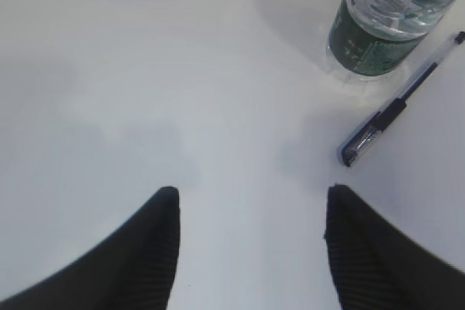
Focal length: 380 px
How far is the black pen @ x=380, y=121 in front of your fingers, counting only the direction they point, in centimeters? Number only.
17.2

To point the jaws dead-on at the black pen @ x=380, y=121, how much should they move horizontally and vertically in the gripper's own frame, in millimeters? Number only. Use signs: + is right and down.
[101, 39]

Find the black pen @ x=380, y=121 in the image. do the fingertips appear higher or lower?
lower

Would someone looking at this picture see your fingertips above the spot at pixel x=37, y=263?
yes

